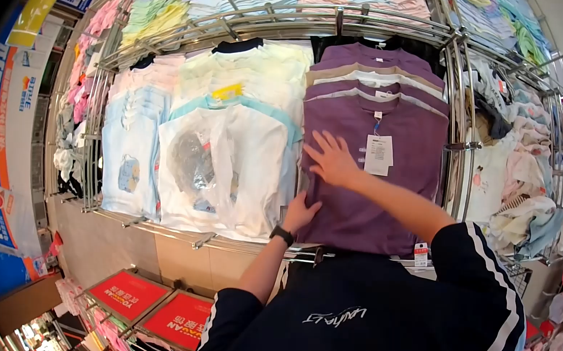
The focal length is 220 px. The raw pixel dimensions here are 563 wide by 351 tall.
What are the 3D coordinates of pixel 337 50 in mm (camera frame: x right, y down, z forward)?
(170, -408, 617)

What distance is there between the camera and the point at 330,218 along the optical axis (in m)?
0.65

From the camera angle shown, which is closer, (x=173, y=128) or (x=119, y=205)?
(x=173, y=128)

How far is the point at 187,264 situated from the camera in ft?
5.58

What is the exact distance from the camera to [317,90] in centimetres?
62.5

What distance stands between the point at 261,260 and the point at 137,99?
2.826 feet

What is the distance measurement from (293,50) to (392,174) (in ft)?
1.72

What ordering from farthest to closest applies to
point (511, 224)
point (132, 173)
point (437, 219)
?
point (132, 173) → point (511, 224) → point (437, 219)

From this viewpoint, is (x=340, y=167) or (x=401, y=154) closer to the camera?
(x=340, y=167)

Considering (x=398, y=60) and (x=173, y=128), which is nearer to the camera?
(x=398, y=60)

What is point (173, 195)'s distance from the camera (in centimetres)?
74.4

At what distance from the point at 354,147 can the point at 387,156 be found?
10.4cm

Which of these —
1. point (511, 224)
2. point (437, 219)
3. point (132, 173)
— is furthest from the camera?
point (132, 173)

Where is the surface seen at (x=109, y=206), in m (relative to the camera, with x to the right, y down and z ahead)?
(-0.880, 0.138, 0.865)

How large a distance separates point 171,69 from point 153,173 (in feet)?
1.40

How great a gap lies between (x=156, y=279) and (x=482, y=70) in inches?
107.97

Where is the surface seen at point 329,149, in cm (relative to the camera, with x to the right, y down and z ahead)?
(11.9, -6.7, 54.5)

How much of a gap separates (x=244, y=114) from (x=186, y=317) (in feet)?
4.77

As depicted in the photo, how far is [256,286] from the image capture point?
0.44 m

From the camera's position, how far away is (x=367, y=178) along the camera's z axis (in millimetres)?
452

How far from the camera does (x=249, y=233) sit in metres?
0.68

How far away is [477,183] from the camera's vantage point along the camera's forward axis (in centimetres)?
54.0

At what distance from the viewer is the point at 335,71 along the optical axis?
0.61m
